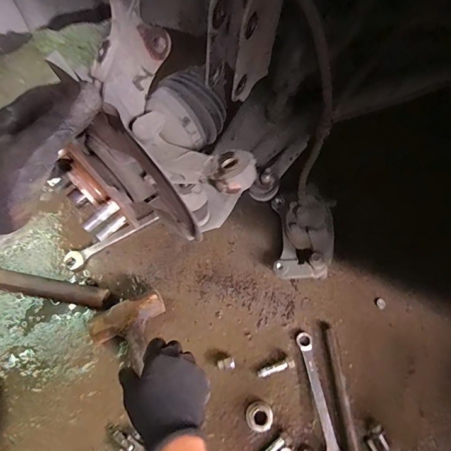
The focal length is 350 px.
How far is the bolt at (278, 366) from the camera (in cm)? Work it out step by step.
Endpoints: (256, 374), (294, 361)
Physical span ≈ 6.5 cm
Apparent span = sqrt((294 - 256)^2 + (374 - 361)^2) = 40 px
Depth = focal length * physical span / apparent span = 350 * 6.5 / 40 = 56.9 cm
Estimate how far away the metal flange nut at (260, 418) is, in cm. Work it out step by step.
Endpoints: (259, 399), (259, 433)
Physical span ≈ 5.2 cm
Apparent span = 433 - 399 = 34 px
Depth = focal length * physical span / apparent span = 350 * 5.2 / 34 = 53.5 cm
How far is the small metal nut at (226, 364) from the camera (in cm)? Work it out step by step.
Endpoints: (216, 363), (235, 363)
Physical span ≈ 3.0 cm
Apparent span = 235 - 216 = 19 px
Depth = focal length * physical span / apparent span = 350 * 3.0 / 19 = 55.3 cm
